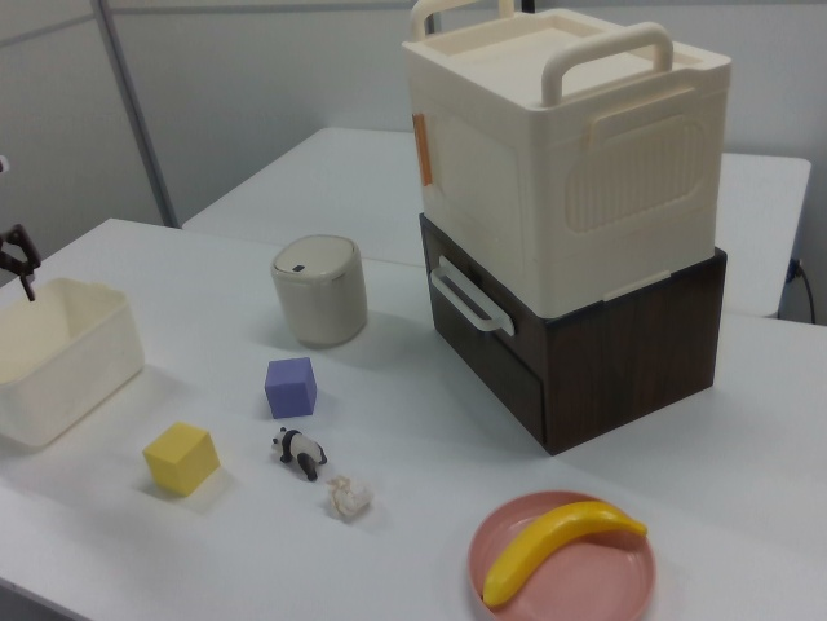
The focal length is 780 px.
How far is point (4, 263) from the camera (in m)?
1.052
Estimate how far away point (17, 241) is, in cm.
105.2
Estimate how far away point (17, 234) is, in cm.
104.7
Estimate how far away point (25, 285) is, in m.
1.079
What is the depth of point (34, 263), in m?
1.071
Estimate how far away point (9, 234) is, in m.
1.052
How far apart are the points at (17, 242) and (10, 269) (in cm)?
4.0
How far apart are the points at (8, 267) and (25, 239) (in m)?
0.043
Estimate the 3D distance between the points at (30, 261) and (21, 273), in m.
0.020
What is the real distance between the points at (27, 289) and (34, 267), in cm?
3.4
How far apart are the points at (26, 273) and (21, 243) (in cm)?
4.3
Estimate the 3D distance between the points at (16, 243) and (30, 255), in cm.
2.3
